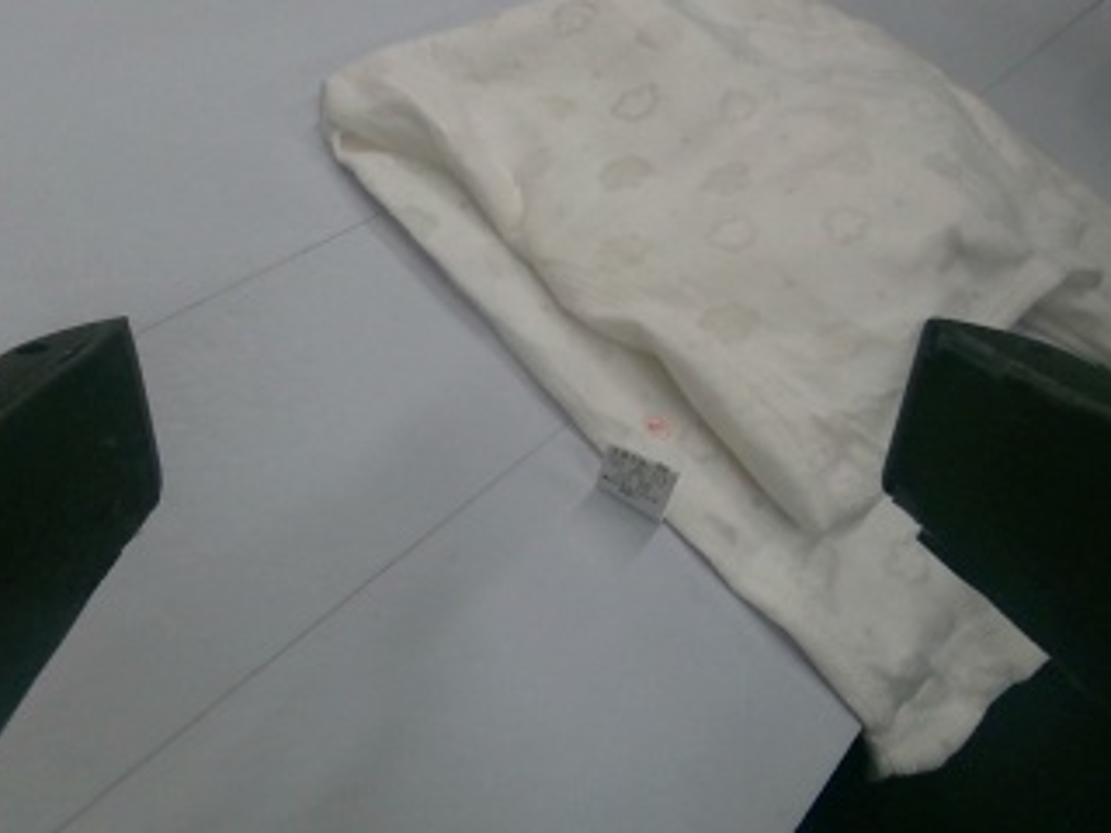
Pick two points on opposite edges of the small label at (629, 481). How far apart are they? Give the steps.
Physical span ≈ 1.9 cm
Edge pixels: (601, 470), (668, 497)
Span in the image = sqrt((668 - 601)^2 + (497 - 470)^2) = 72 px
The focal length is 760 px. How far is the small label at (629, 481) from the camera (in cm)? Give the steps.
Depth = focal length * physical span / span in the image = 760 * 1.9 / 72 = 20.1 cm
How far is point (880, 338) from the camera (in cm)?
22.0
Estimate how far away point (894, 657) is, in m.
0.196
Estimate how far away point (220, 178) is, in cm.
23.7
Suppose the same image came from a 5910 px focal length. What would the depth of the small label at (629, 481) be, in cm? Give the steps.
Depth = focal length * physical span / span in the image = 5910 * 1.9 / 72 = 156.0 cm
